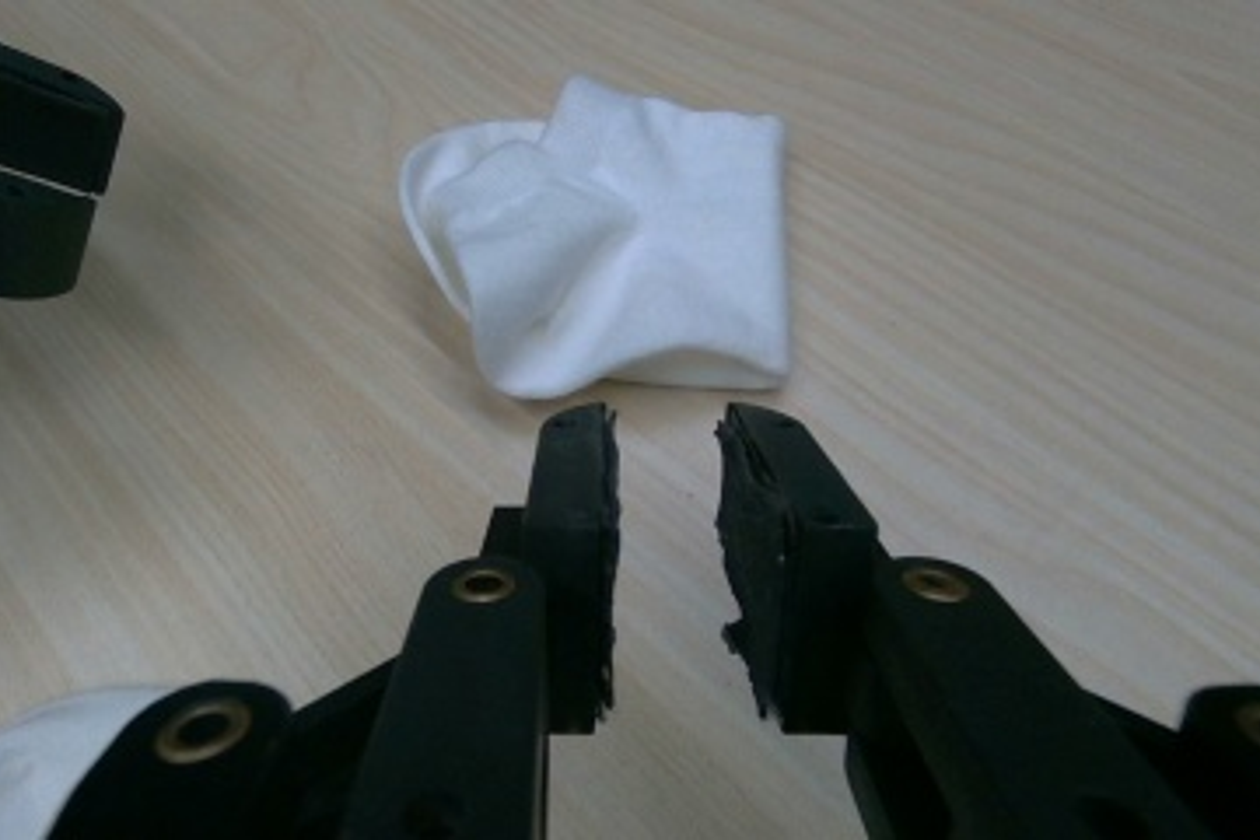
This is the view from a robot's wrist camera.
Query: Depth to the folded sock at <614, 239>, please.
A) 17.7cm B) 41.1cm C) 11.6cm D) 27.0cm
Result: A) 17.7cm
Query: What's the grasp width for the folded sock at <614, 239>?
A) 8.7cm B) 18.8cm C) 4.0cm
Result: A) 8.7cm
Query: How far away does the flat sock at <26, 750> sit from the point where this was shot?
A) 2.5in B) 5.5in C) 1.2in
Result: B) 5.5in
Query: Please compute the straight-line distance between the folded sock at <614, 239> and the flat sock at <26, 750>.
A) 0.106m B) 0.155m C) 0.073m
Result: B) 0.155m
